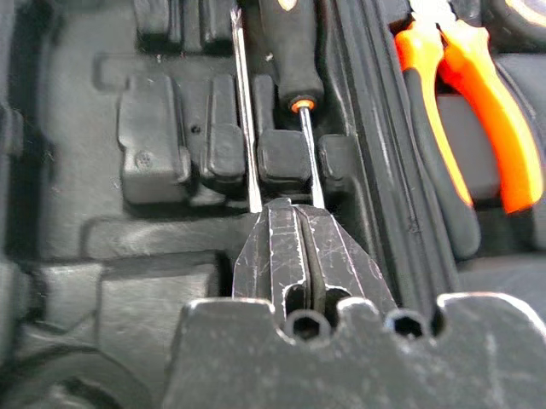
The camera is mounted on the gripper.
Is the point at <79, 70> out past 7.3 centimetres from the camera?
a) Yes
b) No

a)

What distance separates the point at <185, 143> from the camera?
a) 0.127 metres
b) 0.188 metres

a)

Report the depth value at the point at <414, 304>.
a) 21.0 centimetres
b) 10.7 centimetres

b)

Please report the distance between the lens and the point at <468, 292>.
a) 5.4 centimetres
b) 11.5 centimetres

b)

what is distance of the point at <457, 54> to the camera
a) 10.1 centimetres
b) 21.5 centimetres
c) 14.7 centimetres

c)

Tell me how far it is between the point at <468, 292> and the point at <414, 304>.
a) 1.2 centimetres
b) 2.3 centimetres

b)

